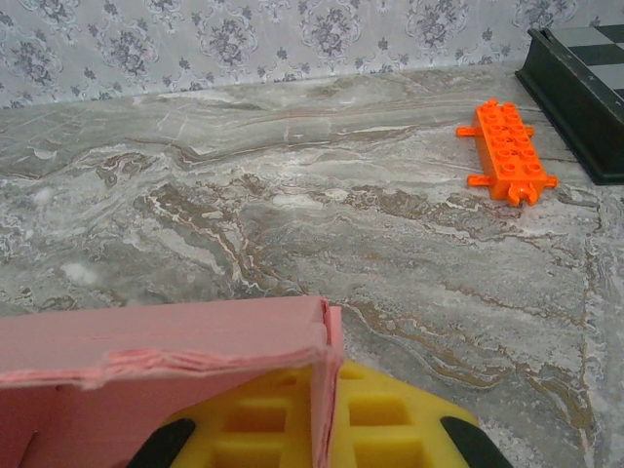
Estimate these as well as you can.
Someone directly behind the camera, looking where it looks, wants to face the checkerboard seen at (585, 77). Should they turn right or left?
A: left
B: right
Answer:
B
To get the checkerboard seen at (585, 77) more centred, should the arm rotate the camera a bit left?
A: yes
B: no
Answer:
B
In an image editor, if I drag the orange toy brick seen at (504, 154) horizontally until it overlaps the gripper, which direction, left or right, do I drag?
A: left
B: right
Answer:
A
